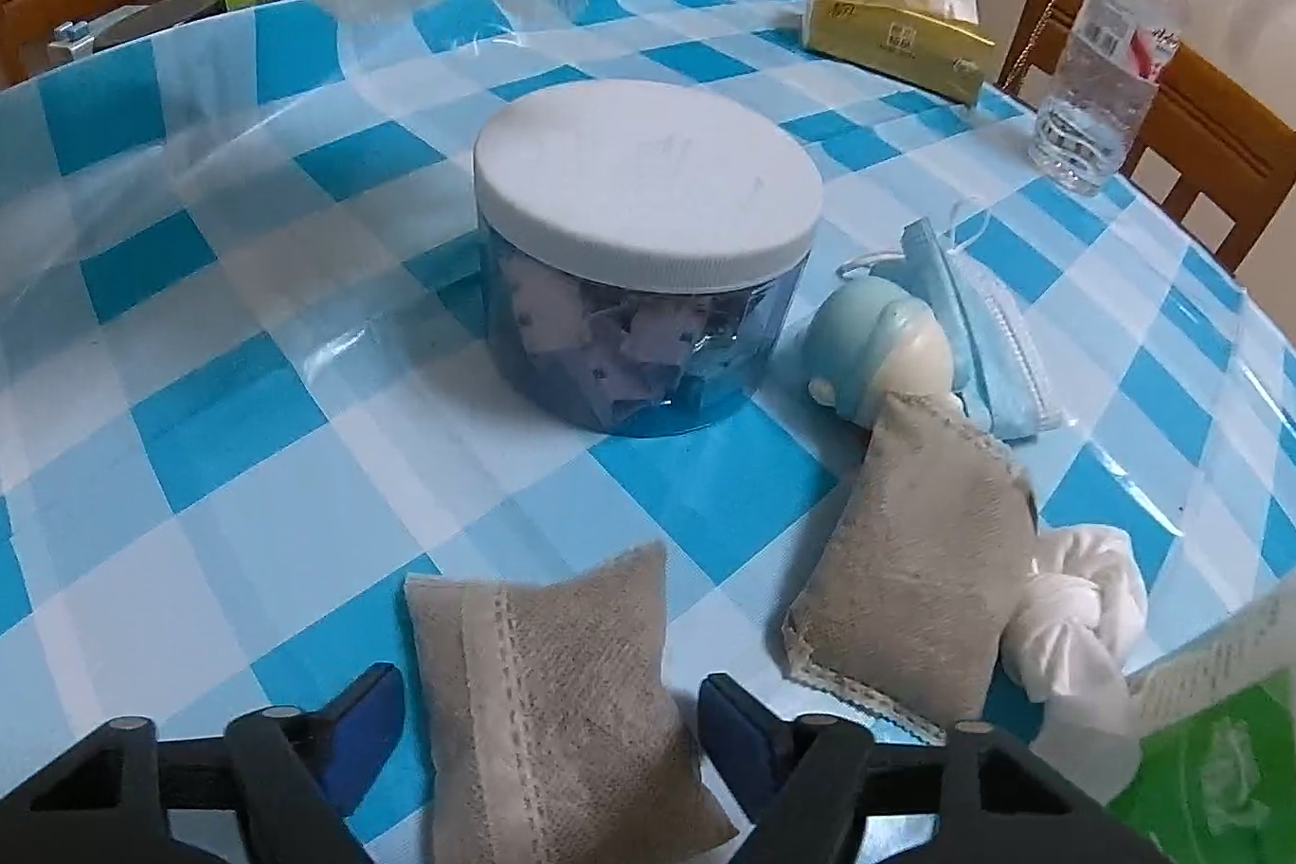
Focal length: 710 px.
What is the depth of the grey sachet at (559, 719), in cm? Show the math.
Actual size: about 5.8 cm
Opposite edges: (428, 739), (677, 703)
Apparent size = sqrt((677 - 428)^2 + (739 - 703)^2) = 252 px
Distance from the camera = focal length * actual size / apparent size = 710 * 5.8 / 252 = 16.3 cm
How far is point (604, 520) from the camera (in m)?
0.192
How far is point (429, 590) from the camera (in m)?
0.170
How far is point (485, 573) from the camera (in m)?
0.183
